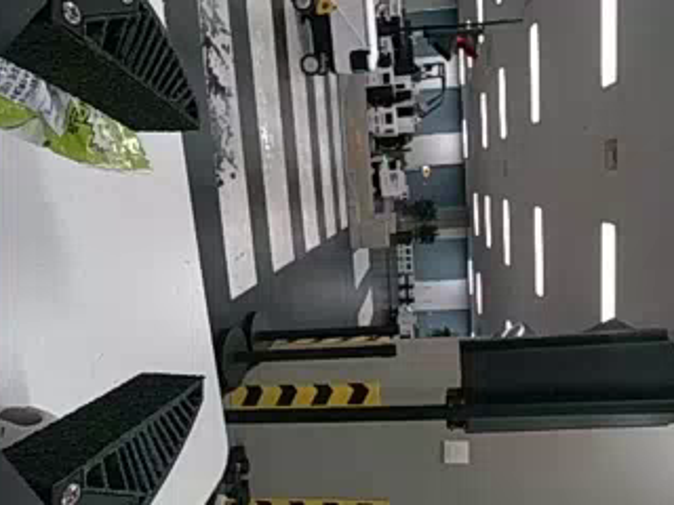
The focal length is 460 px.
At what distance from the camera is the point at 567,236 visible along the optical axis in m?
4.955

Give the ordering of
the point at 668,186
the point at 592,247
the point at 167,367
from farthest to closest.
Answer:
the point at 592,247
the point at 668,186
the point at 167,367

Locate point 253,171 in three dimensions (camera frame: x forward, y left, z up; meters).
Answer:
(2.980, 0.525, 0.521)

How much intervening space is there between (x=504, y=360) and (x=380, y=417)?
47.0 centimetres

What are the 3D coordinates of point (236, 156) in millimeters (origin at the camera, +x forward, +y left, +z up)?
(2732, 580, 563)

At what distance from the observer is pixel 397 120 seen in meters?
9.265

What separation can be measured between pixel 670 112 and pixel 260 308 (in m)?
2.931

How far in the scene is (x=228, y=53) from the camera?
2.659 metres

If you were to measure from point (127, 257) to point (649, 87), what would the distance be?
3659mm

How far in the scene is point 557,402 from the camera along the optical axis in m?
1.432

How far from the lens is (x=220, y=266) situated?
243.7 cm

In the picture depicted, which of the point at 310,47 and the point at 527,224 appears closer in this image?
the point at 310,47

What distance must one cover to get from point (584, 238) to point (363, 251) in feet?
13.199

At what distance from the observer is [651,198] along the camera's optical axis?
305.8cm

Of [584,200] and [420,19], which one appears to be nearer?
[584,200]

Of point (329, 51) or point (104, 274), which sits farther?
point (329, 51)

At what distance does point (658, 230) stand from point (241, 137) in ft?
9.375

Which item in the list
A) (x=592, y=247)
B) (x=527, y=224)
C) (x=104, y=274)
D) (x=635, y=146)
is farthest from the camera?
(x=527, y=224)

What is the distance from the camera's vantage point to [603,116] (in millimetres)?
3800

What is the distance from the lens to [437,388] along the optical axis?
2351 millimetres

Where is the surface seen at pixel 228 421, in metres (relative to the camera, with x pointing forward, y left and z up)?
(1.627, 0.374, -0.592)

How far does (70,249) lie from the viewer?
16.54 inches

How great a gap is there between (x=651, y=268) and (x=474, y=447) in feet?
6.474
